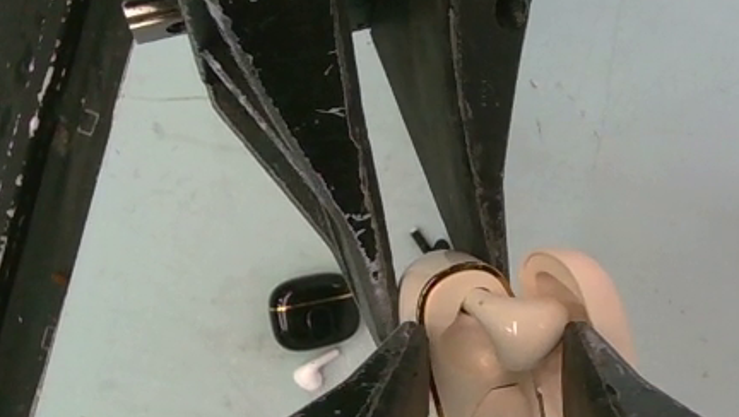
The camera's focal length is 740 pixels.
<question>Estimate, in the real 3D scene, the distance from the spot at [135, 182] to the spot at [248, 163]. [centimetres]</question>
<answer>6 cm</answer>
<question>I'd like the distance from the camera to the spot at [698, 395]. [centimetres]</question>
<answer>55 cm</answer>
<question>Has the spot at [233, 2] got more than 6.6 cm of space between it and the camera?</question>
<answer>Yep</answer>
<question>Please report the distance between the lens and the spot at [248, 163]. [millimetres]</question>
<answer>463 mm</answer>
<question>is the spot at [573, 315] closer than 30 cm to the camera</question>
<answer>Yep</answer>
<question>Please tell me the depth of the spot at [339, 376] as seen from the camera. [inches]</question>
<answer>19 in</answer>
